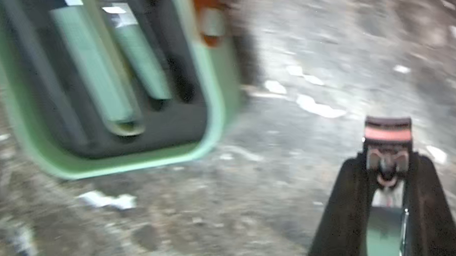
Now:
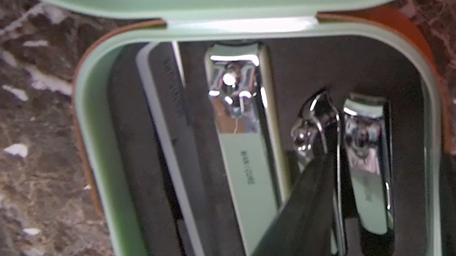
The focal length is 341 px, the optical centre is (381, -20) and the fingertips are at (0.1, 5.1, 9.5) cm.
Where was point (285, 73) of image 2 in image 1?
out of view
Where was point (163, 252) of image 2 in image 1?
[55, 124]
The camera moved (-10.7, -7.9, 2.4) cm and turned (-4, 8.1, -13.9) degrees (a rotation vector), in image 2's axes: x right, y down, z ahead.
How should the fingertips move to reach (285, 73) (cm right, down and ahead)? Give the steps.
In image 1: out of view, so can't triangulate
Depth ≈ 9.9 cm
Right of the camera ≈ -2.8 cm
Down from the camera ≈ 2.5 cm
Offset = (right, down, depth) − fingertips = (-2.8, 2.5, 9.9) − (0.1, 5.1, 9.5) = (-2.9, -2.6, 0.4) cm
Between the fingers? no
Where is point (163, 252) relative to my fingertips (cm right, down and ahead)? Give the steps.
In image 1: (55, 124)
Lens distortion: small
With the camera's turn undone = (55, 124) rotated by (4, -8.1, 13.9) degrees = (-72, 19)
Parallax in x = -72 − 163 = -235 px
Pixels from centre = -72 − 381 = -453 px
Depth = (focal length × move right − pixels from centre × move ahead) / parallax = (341 × (-10.7) − (-453) × 2.4) / (-235) = (-3648.7 − (-1087.2)) / (-235) = -2561.5 / (-235) = 10.9 cm
Right of the camera ≈ -7.0 cm
Down from the camera ≈ 8.1 cm
Offset = (right, down, depth) − fingertips = (-7.0, 8.1, 10.9) − (0.1, 5.1, 9.5) = (-7.1, 3.0, 1.4) cm
Between the fingers? no
